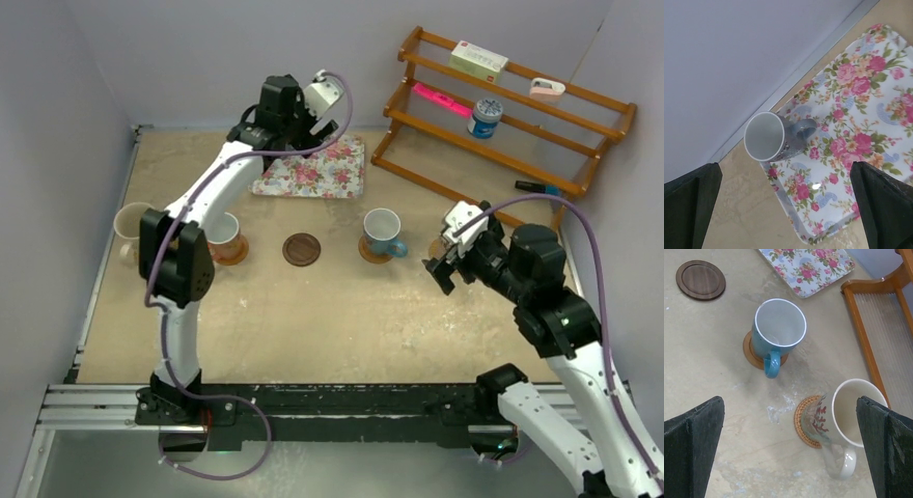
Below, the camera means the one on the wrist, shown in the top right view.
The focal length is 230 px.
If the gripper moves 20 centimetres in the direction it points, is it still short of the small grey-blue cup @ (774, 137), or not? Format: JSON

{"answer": false}

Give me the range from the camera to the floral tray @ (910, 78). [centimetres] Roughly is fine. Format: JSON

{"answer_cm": 32}

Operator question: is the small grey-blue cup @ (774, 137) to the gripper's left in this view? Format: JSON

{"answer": true}

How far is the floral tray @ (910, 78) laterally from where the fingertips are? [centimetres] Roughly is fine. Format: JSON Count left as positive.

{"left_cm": -16}

